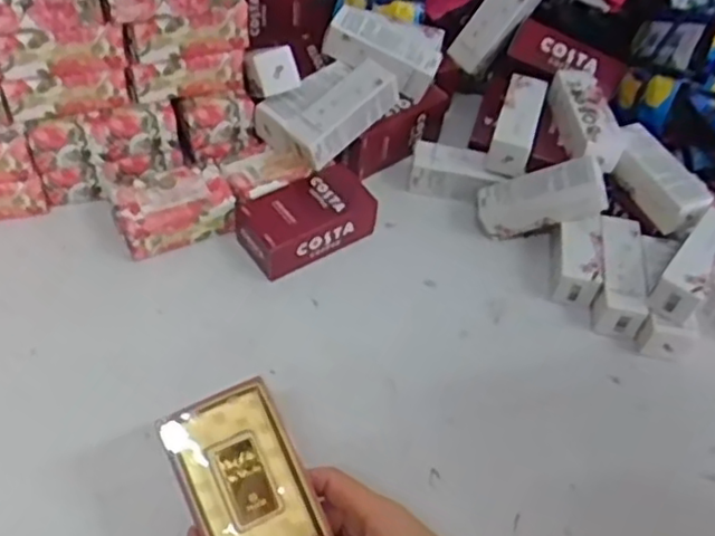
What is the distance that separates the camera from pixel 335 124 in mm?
618

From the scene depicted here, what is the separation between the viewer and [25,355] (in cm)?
54.5

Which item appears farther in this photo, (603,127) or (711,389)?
(603,127)

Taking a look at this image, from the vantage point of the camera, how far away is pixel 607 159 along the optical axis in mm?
640

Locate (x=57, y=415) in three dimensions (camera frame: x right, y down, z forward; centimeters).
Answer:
(-21.1, 10.4, 52.0)

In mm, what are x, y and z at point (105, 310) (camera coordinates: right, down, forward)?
(-195, 33, 573)

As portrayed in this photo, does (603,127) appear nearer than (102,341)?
No

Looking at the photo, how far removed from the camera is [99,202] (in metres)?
0.636

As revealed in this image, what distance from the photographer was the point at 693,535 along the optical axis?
0.502 metres

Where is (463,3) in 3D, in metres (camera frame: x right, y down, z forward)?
(0.102, -0.254, 0.712)

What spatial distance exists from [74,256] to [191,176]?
0.114 meters

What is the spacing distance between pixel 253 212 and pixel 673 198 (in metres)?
0.345

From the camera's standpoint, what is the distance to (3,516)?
467mm

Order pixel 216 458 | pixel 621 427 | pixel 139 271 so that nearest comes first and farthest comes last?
pixel 216 458, pixel 621 427, pixel 139 271

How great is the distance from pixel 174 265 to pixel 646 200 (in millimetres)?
404

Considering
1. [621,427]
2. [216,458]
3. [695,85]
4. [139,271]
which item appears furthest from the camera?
[695,85]

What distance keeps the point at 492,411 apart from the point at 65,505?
0.981 feet

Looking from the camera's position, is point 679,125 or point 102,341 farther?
point 679,125

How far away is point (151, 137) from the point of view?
615mm

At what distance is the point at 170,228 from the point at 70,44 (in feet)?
0.506

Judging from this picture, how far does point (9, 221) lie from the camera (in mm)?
618

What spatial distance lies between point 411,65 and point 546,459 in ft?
1.175

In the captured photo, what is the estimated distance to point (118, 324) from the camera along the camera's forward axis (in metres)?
0.569
